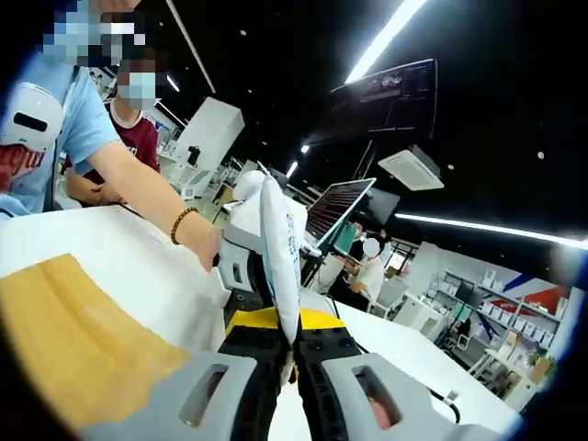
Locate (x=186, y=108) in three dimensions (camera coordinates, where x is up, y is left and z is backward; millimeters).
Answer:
(3369, 3157, -4522)

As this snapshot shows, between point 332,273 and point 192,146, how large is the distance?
373.8cm

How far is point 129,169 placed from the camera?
0.231 m

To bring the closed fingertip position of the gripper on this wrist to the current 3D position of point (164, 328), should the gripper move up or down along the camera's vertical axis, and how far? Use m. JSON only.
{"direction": "down", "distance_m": 0.055}

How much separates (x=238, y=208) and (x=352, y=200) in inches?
14.32

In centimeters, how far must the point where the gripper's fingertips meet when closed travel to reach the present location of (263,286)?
5.2

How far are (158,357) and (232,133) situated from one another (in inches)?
195.66

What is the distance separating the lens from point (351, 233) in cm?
178.0

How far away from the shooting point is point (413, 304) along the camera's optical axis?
2.404 meters

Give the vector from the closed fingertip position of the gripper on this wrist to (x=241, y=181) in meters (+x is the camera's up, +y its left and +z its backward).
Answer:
(0.096, 0.064, -0.068)

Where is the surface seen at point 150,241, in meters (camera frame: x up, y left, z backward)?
(-0.037, 0.250, -0.275)

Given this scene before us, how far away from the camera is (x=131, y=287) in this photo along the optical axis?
0.158 metres

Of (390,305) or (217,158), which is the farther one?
(217,158)

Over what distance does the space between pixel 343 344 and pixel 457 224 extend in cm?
444.0

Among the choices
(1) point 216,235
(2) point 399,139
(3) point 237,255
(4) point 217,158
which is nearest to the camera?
(3) point 237,255

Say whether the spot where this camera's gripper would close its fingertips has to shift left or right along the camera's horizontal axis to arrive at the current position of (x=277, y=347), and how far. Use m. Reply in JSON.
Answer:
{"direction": "left", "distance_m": 0.017}

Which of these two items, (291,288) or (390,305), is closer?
(291,288)

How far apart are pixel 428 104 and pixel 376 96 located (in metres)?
0.226

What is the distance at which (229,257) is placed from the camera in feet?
0.527

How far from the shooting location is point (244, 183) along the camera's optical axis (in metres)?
0.193

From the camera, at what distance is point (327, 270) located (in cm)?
196.4

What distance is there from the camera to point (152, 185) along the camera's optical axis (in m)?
0.243

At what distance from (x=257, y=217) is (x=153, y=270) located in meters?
0.183

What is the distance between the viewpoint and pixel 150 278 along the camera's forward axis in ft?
0.642

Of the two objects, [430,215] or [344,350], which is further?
[430,215]

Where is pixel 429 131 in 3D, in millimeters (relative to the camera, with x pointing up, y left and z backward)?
(208, -325, -335)

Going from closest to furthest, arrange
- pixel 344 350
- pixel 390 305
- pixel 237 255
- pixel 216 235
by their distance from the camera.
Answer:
pixel 344 350
pixel 237 255
pixel 216 235
pixel 390 305
